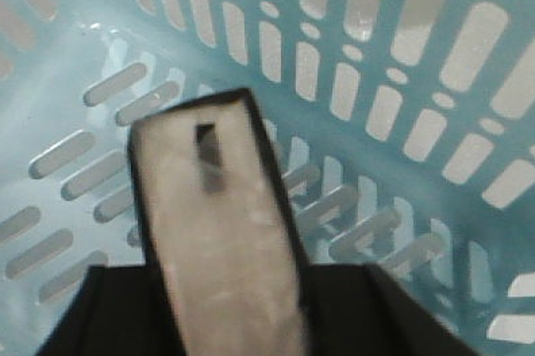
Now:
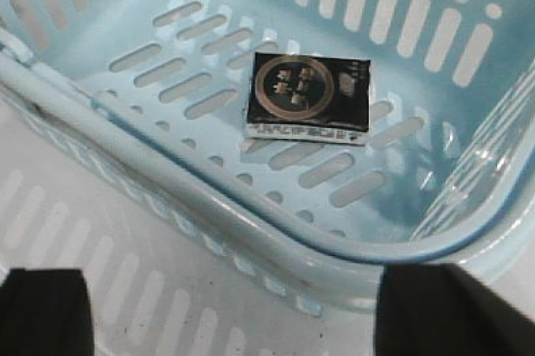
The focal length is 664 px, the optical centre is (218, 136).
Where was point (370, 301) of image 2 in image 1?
out of view
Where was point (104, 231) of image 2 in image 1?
out of view
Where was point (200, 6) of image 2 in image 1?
[145, 69]
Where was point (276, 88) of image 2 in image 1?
hidden
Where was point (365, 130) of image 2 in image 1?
hidden
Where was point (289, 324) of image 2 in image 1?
out of view
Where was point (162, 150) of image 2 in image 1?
out of view
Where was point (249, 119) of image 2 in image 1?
hidden
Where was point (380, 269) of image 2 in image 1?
out of view
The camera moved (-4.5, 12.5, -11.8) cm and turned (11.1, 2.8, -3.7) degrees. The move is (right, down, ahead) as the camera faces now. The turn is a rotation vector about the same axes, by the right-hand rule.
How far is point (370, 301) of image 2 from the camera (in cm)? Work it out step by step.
In image 1: out of view, so can't triangulate
Depth ≈ 19.7 cm
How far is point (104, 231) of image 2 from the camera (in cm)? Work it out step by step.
In image 1: out of view, so can't triangulate
Depth ≈ 40.4 cm
